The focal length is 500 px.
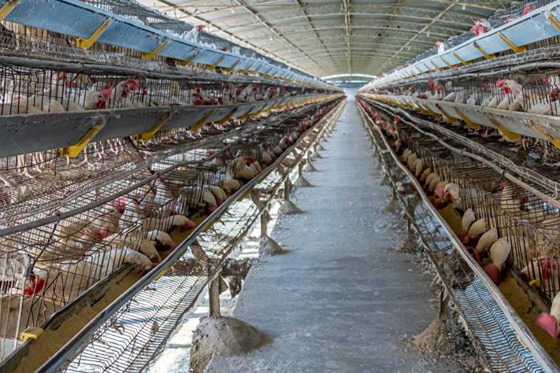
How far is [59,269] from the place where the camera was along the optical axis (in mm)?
2724

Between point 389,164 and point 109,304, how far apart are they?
6322 mm

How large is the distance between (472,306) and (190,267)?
2.10 meters

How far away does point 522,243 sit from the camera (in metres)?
3.14

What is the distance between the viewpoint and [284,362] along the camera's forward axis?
3133mm

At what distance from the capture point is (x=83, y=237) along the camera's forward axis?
3472 millimetres

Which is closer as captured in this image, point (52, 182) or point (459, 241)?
point (459, 241)

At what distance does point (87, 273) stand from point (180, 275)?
1.06 meters

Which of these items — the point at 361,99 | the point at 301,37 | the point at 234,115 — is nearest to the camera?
the point at 234,115

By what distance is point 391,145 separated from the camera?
8841 millimetres

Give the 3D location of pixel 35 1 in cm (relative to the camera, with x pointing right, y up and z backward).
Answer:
(-156, 120, -334)

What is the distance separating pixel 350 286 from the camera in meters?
4.24

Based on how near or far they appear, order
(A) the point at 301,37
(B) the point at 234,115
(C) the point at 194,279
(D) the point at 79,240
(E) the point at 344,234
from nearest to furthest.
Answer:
(D) the point at 79,240
(C) the point at 194,279
(E) the point at 344,234
(B) the point at 234,115
(A) the point at 301,37

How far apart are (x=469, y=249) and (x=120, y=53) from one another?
4.82 m

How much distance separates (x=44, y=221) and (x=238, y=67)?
29.3 ft

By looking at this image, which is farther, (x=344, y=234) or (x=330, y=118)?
(x=330, y=118)

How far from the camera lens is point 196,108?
478 cm

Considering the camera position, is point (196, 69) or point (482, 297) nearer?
point (482, 297)

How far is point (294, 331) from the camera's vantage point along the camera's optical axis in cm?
351

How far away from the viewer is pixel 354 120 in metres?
24.7

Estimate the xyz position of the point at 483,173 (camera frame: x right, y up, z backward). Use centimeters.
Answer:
(216, 14, -506)

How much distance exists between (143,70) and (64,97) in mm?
640

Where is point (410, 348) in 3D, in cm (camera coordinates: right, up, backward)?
(84, -105, -316)
